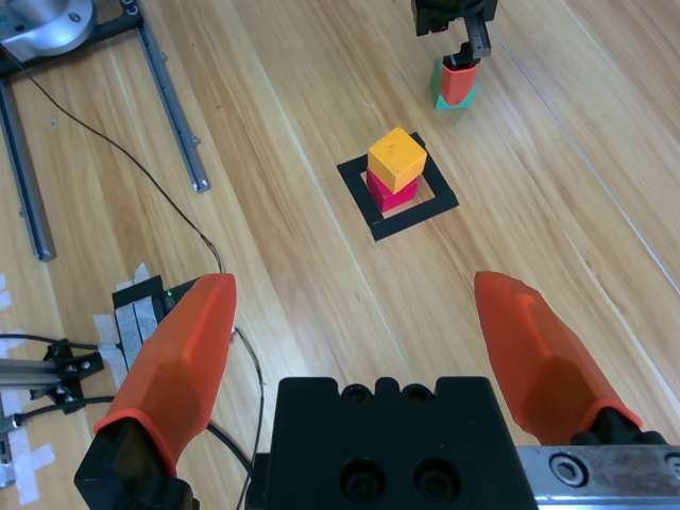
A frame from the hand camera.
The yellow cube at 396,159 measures 4.9 centimetres across.
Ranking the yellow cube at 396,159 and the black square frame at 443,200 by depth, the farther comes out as the black square frame.
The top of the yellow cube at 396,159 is 7.9 centimetres above the table.
